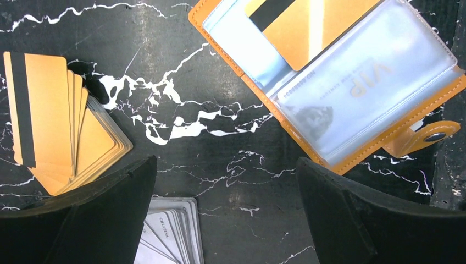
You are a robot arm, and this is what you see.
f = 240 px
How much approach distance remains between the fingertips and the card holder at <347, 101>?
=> 3.1 cm.
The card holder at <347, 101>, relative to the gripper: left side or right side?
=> Right.
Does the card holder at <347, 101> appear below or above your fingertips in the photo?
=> Above.
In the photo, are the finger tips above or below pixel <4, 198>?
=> Above.
